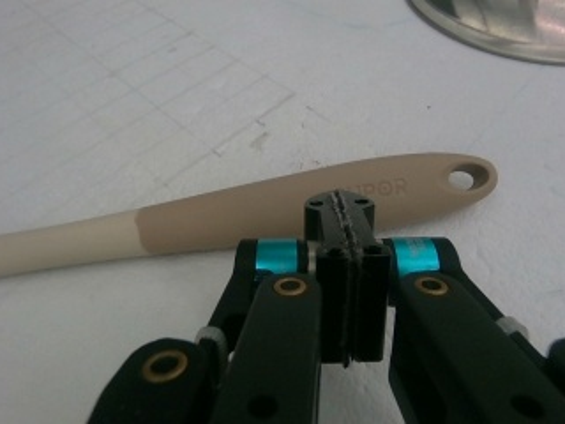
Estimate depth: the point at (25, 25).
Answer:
Approx. 22.2 centimeters
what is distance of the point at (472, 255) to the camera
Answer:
Approx. 12.3 centimeters
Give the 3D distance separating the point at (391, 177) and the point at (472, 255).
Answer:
Approx. 4.2 centimeters
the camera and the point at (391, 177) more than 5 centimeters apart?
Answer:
Yes
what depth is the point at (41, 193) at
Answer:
Approx. 14.8 centimeters
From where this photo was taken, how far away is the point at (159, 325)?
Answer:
Approx. 11.5 centimeters
